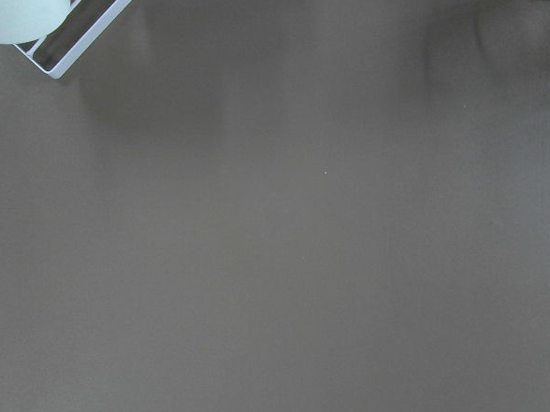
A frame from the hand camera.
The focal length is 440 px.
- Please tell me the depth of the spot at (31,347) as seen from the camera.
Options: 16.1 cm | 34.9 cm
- 34.9 cm
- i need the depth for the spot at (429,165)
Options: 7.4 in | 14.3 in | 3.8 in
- 14.3 in
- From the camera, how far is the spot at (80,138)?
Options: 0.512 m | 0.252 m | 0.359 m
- 0.359 m
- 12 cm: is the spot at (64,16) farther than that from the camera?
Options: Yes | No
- Yes
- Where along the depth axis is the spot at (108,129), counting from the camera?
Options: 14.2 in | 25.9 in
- 14.2 in
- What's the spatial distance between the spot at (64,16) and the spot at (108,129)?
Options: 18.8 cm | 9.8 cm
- 9.8 cm
